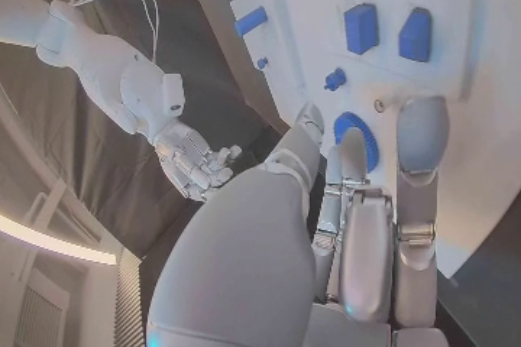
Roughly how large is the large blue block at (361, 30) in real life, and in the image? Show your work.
Actual size ≈ 2.5 cm
Edge pixels: (359, 5), (363, 53)
Size in the image = √((363 - 359)² + (53 - 5)²) = 48 px
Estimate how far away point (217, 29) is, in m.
0.50
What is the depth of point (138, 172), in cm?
103.8
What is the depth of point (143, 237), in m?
1.21
